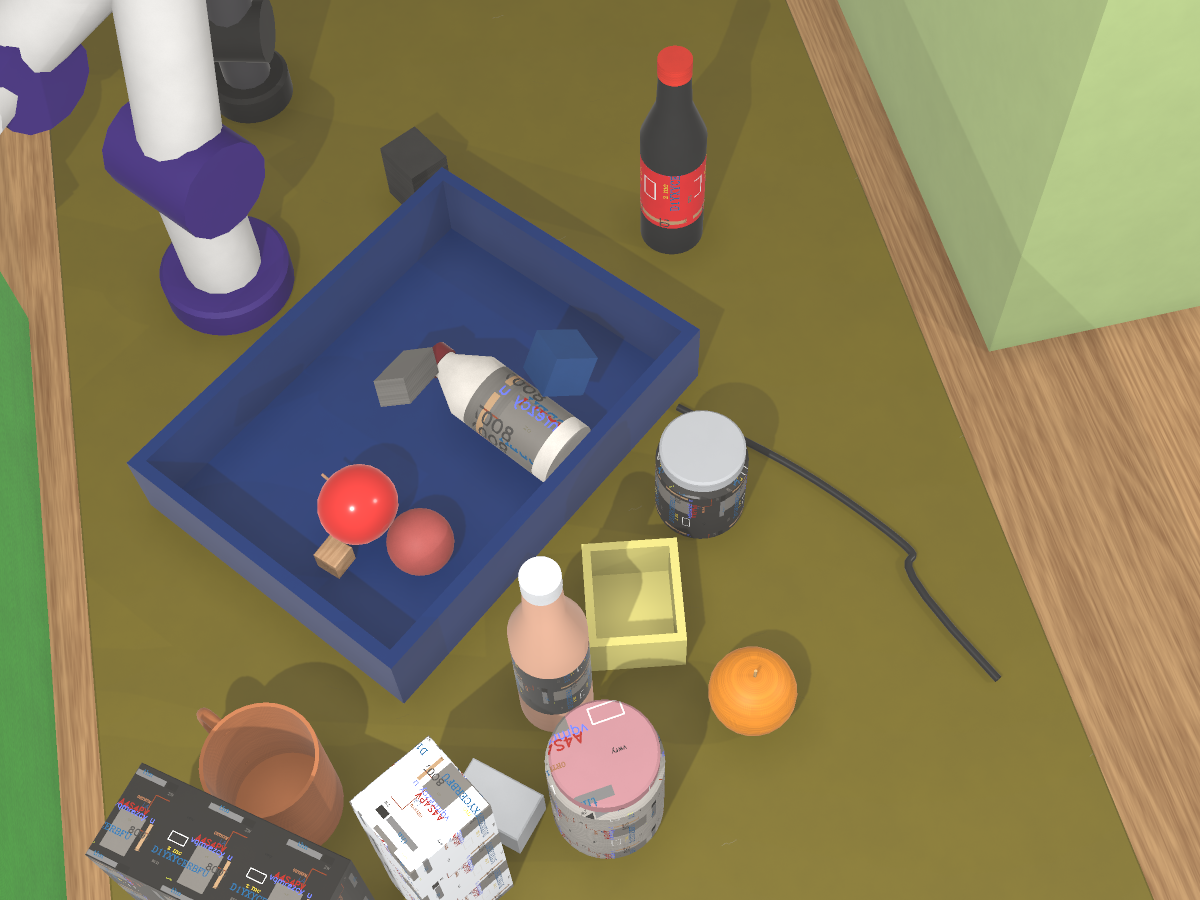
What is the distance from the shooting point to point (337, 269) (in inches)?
55.90

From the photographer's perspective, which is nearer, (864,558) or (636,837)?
(636,837)

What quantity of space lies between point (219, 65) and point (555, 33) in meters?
0.346

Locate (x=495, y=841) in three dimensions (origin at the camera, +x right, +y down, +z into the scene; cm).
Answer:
(-7.3, 27.2, 110.1)

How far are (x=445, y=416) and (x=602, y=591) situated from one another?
0.736ft

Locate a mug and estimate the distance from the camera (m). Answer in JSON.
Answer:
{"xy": [272, 769], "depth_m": 1.263}

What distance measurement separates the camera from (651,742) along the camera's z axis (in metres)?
1.138

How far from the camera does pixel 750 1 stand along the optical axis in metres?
1.673

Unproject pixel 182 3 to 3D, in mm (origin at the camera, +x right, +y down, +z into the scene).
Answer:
(-315, -337, 1195)

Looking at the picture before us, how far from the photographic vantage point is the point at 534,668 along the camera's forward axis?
1163 millimetres

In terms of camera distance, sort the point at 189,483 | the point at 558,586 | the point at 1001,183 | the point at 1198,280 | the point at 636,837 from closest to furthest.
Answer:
the point at 558,586 < the point at 636,837 < the point at 189,483 < the point at 1001,183 < the point at 1198,280

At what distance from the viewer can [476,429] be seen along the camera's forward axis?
1.365m

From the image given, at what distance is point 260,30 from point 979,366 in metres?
1.202

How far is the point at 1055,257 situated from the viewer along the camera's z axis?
6.964 feet

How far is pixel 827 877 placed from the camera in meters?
1.213

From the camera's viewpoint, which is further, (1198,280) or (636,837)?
(1198,280)

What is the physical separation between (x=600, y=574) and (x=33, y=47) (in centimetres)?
62.0

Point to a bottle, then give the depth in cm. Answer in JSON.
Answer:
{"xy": [673, 159], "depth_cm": 139.1}

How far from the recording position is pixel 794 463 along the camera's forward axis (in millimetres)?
1387
